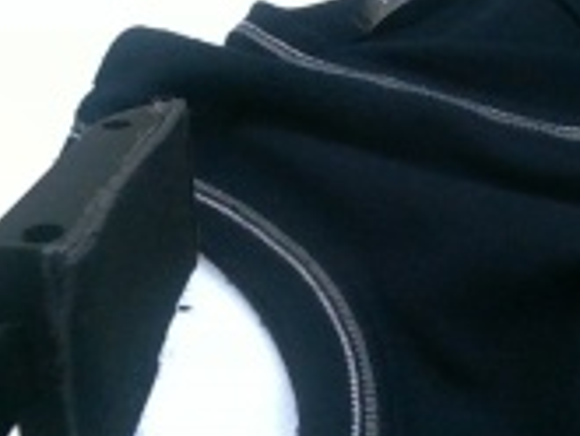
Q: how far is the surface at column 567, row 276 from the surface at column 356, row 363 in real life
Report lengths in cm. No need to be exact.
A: 8 centimetres
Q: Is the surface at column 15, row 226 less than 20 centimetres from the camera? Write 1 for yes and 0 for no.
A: 1
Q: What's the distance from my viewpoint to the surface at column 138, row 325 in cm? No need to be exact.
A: 9 centimetres
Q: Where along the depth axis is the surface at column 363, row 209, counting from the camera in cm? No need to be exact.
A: 28 centimetres
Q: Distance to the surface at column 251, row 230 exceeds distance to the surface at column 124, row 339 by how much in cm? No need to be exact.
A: 19 centimetres
